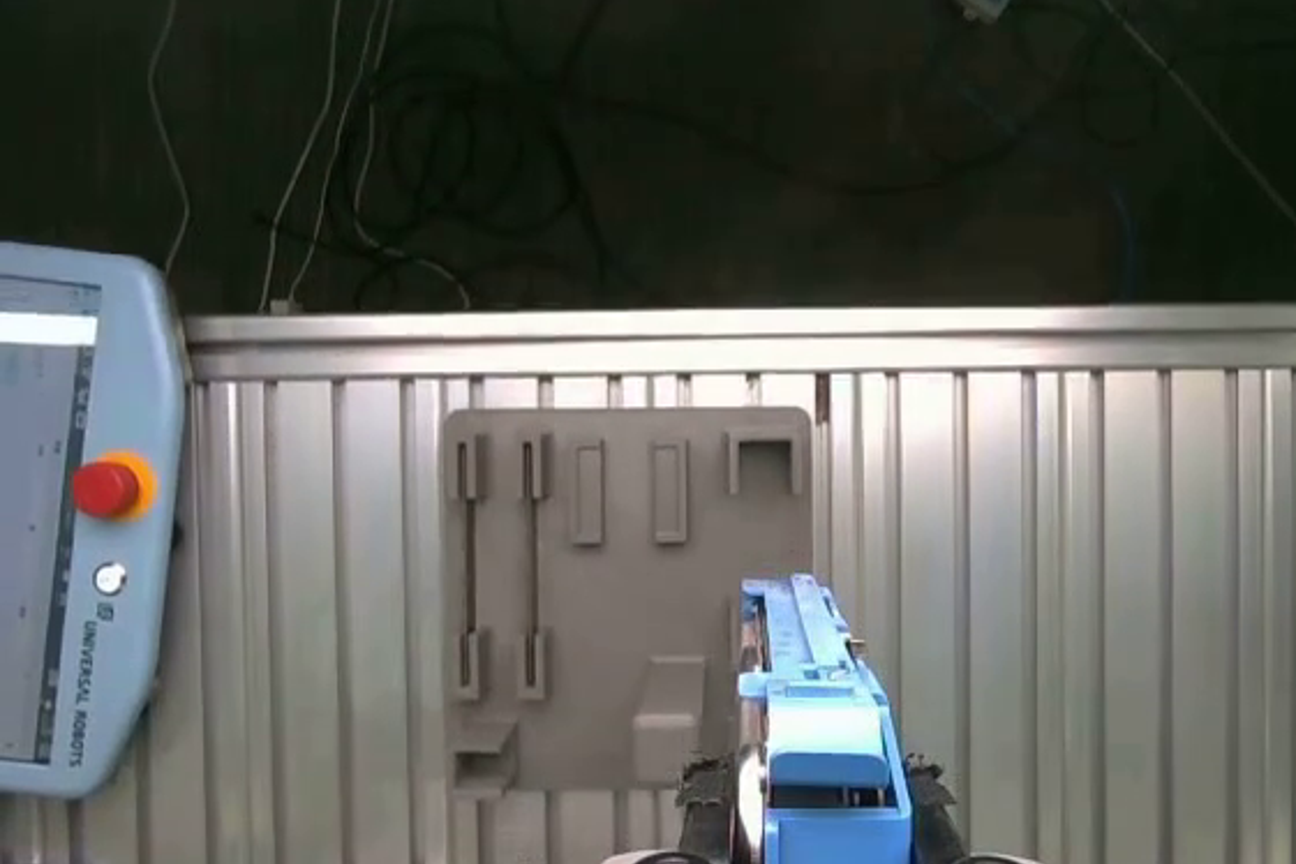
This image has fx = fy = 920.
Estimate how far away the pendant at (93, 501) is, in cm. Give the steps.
Actual span ≈ 29.0 cm
Edge pixels: (93, 252), (93, 788)
Span in the image = 788 - 252 = 536 px
Depth = focal length × actual span / span in the image = 920 × 29.0 / 536 = 49.8 cm
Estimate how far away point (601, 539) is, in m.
0.512
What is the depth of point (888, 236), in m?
1.366
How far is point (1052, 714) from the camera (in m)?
0.532
